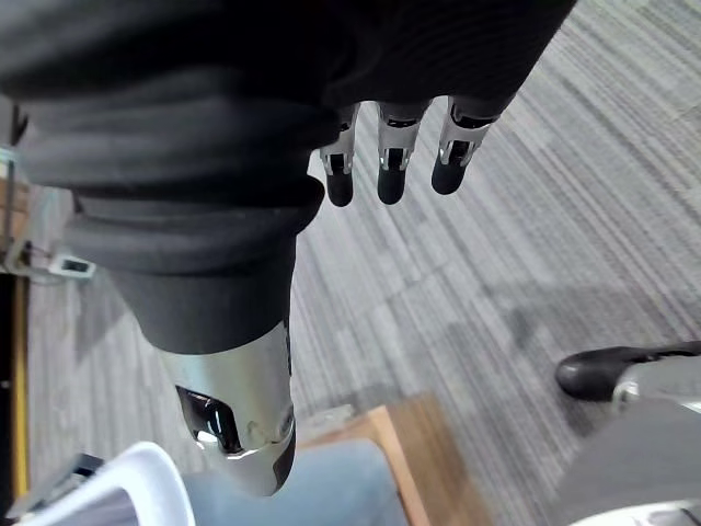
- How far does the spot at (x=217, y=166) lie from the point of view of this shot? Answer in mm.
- 49 mm.
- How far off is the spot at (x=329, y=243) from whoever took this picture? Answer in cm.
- 78.7 cm.
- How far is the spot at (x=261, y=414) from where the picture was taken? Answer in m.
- 0.079 m.
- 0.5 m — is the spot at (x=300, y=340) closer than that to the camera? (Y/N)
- N.
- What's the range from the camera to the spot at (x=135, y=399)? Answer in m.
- 1.110 m.
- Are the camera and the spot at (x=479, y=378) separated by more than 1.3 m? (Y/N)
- N.
